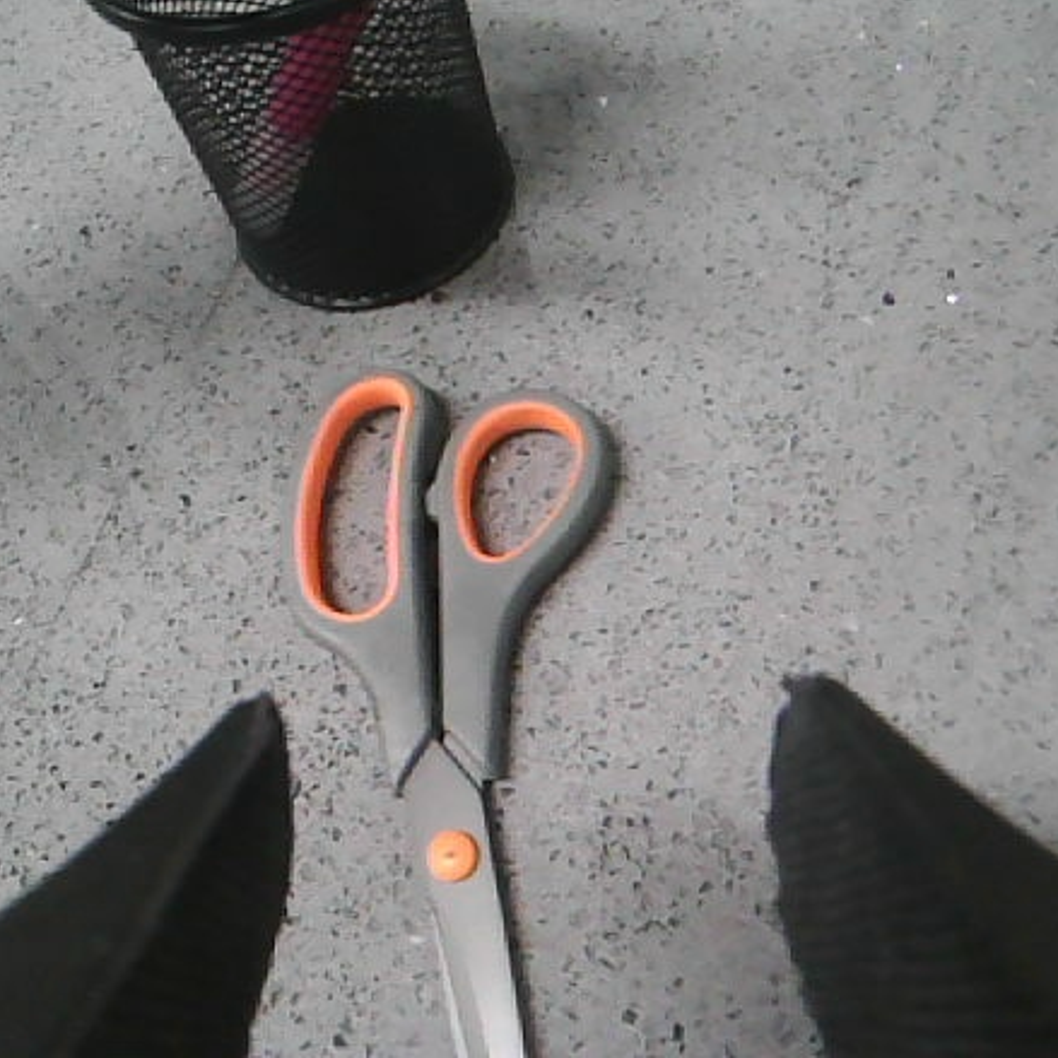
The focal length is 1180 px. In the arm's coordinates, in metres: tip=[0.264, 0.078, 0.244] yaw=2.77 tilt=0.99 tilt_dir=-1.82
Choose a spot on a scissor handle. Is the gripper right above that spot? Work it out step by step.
Scissor handle: pixel (490, 589)
Where the gripper would land: (676, 1015)
Error right in the picture: about -0.031 m
Error up in the picture: about 0.086 m
Picture right, in the arm's axes = (cos(yaw), sin(yaw)) = (cos(2.77), sin(2.77)) = (-0.932, 0.363)
Picture up, in the arm's axes = (-sin(yaw), cos(yaw)) = (-0.363, -0.932)
Move = error right * picture right + error up * picture up = -0.031 * (-0.932, 0.363) + 0.086 * (-0.363, -0.932) = (-0.002, -0.091) m
New position = tip + move = (0.264, 0.078) + (-0.002, -0.091) = (0.262, -0.013) m
Distance to move = sqrt((-0.002)^2 + (-0.091)^2) = 0.091 m
Lined up (within 0.02 m)? 0.091 >= 0.02, so no
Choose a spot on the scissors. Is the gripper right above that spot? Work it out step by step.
Scissors: pixel (430, 649)
Where the gripper would land: (676, 1015)
Error right in the picture: about -0.046 m
Error up in the picture: about 0.073 m
Picture right, in the arm's axes = (cos(yaw), sin(yaw)) = (cos(2.77), sin(2.77)) = (-0.932, 0.363)
Picture up, in the arm's axes = (-sin(yaw), cos(yaw)) = (-0.363, -0.932)
Move = error right * picture right + error up * picture up = -0.046 * (-0.932, 0.363) + 0.073 * (-0.363, -0.932) = (0.016, -0.085) m
New position = tip + move = (0.264, 0.078) + (0.016, -0.085) = (0.280, -0.007) m
Distance to move = sqrt(0.016^2 + (-0.085)^2) = 0.086 m
Lined up (within 0.02 m)? 0.086 >= 0.02, so no
